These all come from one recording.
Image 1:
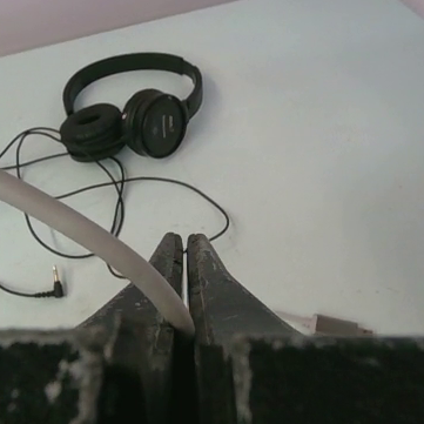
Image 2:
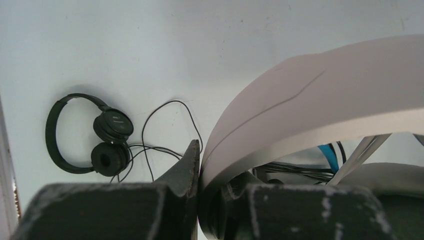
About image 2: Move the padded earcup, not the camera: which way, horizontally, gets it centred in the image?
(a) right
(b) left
(a) right

